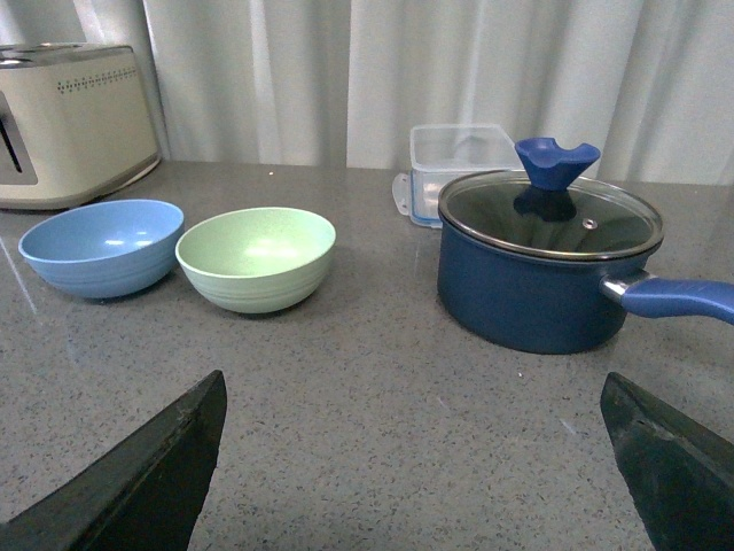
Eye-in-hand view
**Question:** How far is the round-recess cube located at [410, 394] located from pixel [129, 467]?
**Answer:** round-recess cube not found

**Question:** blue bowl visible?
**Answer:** yes

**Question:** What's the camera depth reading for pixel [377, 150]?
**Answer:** about 734mm

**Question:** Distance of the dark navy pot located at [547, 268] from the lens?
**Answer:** about 302mm

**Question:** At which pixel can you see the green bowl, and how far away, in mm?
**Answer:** [258, 258], 443mm

